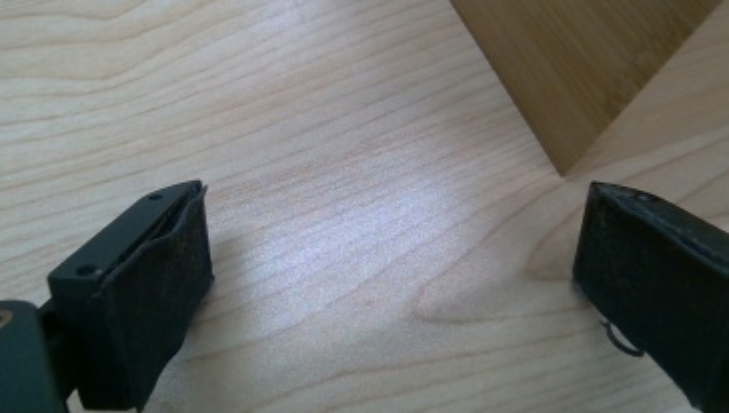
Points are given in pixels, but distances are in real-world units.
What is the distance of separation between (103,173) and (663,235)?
122mm

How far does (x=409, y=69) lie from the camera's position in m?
0.126

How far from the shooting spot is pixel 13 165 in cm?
11.0

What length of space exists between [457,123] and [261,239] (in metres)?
0.061

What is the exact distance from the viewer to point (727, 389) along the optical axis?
0.063 metres

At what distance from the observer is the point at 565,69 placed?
0.102 metres

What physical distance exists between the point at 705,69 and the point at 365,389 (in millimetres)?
93

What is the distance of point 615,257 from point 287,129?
82 millimetres

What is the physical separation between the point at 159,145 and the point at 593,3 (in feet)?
0.353

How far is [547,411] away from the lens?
8.9 centimetres

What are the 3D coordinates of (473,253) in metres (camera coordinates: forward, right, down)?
(0.103, 0.025, 0.011)

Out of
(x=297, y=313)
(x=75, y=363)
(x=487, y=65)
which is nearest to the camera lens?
(x=75, y=363)

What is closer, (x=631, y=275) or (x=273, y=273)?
(x=631, y=275)

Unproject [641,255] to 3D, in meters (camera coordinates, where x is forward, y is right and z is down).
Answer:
(0.074, 0.046, 0.008)

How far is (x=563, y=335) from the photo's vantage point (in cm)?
9.6

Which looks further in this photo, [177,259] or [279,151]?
[279,151]

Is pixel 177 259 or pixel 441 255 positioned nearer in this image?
pixel 177 259

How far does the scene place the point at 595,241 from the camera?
0.085 meters

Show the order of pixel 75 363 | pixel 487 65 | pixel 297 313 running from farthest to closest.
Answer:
pixel 487 65 → pixel 297 313 → pixel 75 363

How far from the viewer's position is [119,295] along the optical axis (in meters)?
0.061

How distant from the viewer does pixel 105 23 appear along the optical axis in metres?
0.131

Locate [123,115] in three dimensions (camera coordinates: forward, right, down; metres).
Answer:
(0.117, -0.067, -0.025)

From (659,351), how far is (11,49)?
17.8cm
